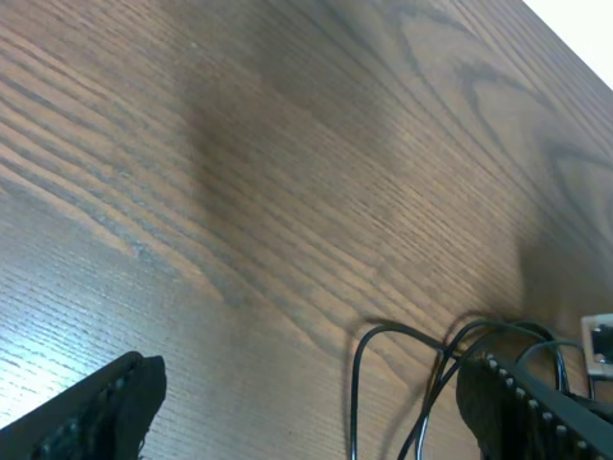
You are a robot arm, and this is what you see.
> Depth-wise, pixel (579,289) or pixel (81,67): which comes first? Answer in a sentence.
The nearer one is pixel (81,67).
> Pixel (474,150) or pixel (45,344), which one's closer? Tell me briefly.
Going with pixel (45,344).
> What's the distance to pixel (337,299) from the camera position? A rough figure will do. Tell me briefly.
Estimated at 301 millimetres.
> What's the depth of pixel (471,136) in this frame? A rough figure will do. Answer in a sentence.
It's roughly 345 millimetres from the lens.
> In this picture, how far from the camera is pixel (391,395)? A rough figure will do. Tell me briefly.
315 millimetres or so.
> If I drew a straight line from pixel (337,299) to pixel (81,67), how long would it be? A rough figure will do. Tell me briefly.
Estimated: 221 millimetres.
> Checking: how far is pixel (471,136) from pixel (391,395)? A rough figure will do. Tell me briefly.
About 220 millimetres.
